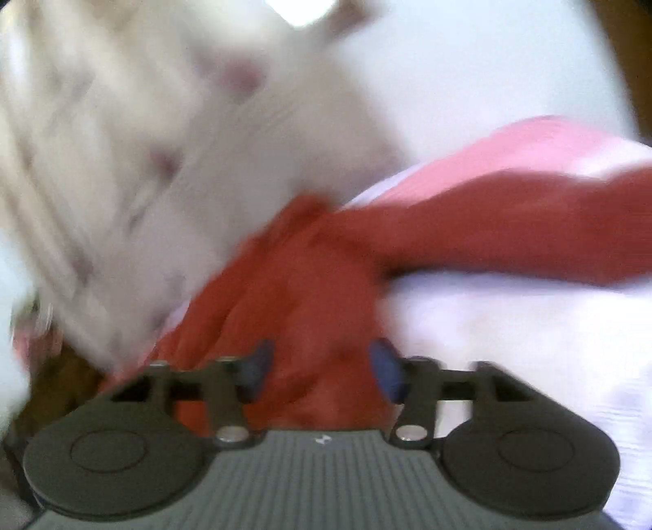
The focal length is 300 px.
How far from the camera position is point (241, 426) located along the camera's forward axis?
5.8cm

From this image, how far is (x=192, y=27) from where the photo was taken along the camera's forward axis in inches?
17.14

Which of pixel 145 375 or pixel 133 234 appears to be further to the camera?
pixel 133 234

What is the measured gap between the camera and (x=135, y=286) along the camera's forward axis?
3.042ft

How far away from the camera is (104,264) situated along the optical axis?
833 mm

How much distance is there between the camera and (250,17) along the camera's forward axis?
44.1 cm

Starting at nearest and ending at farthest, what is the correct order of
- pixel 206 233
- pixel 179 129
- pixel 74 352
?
pixel 179 129
pixel 206 233
pixel 74 352

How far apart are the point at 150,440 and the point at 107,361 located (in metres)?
1.43

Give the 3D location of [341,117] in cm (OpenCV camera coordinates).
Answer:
(3.6, -31.1, 55.7)

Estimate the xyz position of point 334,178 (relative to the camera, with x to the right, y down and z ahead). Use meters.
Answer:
(0.022, -0.200, 0.627)

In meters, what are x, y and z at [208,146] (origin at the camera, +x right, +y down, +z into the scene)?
(-0.258, -0.283, 0.609)

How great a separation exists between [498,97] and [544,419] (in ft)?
2.12

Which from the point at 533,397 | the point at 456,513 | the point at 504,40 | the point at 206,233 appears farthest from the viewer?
the point at 206,233

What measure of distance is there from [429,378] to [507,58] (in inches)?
25.94

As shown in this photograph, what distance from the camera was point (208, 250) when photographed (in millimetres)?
780

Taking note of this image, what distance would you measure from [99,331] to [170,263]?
65.6cm

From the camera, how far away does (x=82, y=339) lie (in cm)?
101.0

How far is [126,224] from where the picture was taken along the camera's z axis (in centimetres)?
80.0

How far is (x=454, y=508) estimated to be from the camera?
35mm

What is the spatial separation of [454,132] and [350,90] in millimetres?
225

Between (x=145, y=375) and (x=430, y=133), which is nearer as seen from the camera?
(x=145, y=375)

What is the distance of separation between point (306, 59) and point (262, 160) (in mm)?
237
